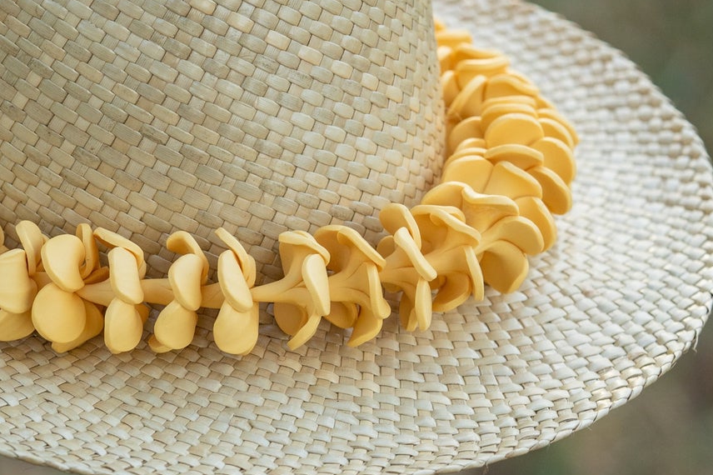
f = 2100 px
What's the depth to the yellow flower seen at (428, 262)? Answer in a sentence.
From the viewpoint of this photo, the yellow flower seen at (428, 262) is 0.573 m away.
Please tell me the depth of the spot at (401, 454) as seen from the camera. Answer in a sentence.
The z-distance from the camera to the spot at (401, 454) is 0.550 m.
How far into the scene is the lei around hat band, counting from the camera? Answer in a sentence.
Judging by eye, the lei around hat band is 0.570 m from the camera.
